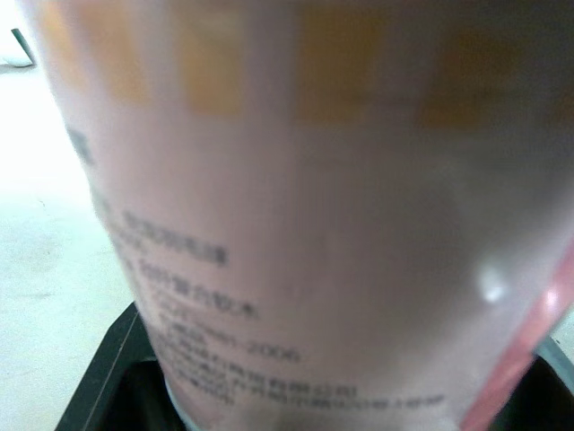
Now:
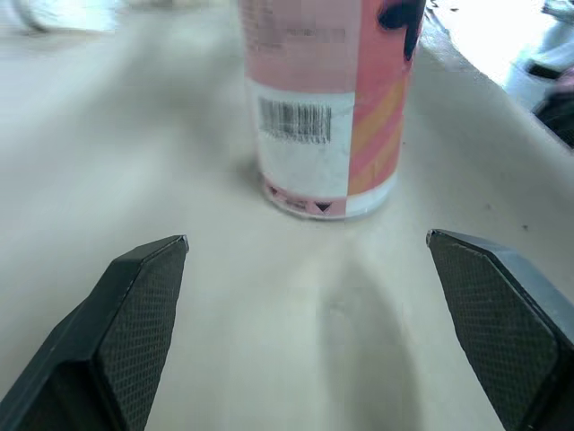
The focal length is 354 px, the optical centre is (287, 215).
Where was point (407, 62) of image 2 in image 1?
moved
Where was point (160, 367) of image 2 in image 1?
on the gripper
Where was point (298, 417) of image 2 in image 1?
out of view
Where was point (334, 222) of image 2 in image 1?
out of view
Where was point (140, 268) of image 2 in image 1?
on the gripper
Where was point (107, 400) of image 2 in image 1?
on the gripper
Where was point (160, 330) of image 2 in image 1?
on the gripper
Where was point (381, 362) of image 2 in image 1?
out of view
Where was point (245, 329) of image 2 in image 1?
out of view
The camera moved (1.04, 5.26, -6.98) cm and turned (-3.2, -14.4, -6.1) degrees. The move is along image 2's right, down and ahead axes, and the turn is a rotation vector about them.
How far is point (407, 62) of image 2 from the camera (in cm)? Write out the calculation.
Match in image 1: it moved, so can't triangulate
Depth ≈ 11.6 cm
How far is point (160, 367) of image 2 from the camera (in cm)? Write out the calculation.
Match in image 1: it moves with the camera, so can't triangulate
Depth ≈ 7.7 cm
